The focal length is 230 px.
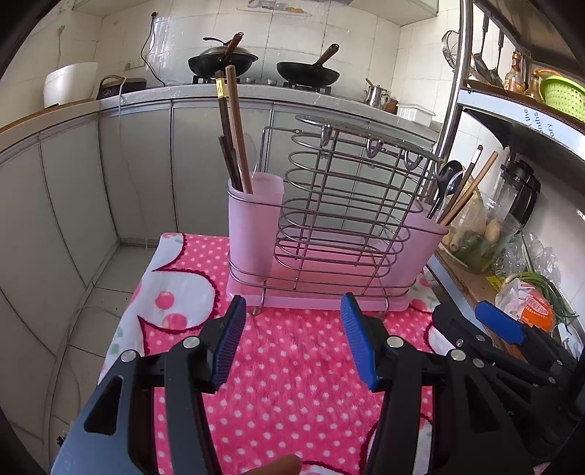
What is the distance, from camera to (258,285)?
28.3cm

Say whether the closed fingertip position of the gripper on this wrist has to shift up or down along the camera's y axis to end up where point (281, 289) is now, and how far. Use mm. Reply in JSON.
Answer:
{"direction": "down", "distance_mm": 28}

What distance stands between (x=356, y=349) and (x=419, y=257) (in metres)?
0.23

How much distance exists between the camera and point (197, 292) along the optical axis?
12.05 inches

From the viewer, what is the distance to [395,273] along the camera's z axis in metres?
0.29

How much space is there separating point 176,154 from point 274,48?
2.946 feet

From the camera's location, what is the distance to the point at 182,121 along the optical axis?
0.70m

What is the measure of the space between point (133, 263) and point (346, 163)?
43.72 inches

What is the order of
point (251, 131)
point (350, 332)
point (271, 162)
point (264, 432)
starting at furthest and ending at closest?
point (271, 162) > point (251, 131) > point (264, 432) > point (350, 332)

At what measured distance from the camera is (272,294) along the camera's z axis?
0.926 ft

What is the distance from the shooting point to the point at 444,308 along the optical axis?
4.99 inches

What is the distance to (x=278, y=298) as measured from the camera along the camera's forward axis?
0.918 ft

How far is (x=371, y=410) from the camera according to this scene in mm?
194

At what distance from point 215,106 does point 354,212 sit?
2.549 feet

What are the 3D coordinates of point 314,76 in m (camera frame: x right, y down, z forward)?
(0.097, -0.759, 0.834)

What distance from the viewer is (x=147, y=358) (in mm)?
66

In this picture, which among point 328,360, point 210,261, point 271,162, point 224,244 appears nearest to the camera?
point 328,360

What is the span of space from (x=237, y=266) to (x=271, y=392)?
15.7 cm

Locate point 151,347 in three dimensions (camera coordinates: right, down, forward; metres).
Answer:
(-0.176, 0.132, 0.216)

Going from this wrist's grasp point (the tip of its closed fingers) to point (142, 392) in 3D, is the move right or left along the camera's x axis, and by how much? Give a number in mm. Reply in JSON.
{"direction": "left", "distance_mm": 51}

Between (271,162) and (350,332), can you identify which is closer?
(350,332)

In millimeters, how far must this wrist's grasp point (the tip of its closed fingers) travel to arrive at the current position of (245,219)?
121

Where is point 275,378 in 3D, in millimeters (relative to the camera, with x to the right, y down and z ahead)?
(-20, 158, 224)

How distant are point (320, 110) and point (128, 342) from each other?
896mm

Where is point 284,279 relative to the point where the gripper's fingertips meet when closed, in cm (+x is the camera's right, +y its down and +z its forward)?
(-1.1, 1.2, 14.5)

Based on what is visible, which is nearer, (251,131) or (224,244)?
(224,244)
